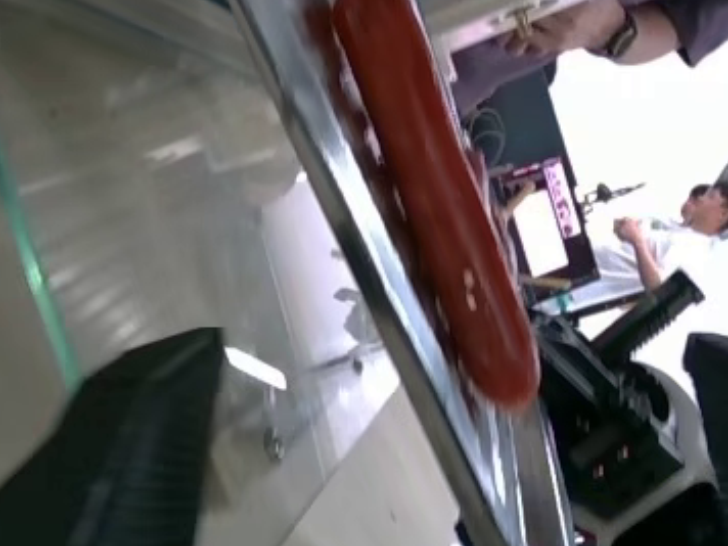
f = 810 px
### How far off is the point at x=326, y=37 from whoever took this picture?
It's about 14.2 cm away.

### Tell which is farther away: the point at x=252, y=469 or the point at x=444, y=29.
The point at x=444, y=29 is the farther one.

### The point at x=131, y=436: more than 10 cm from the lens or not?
no

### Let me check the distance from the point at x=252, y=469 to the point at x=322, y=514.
I get 6.4 cm.

